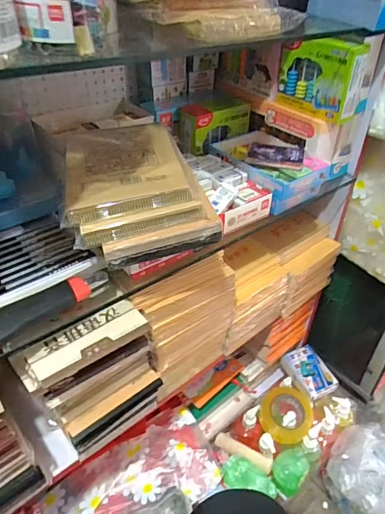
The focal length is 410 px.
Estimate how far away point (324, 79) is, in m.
0.605
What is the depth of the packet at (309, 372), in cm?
98.8
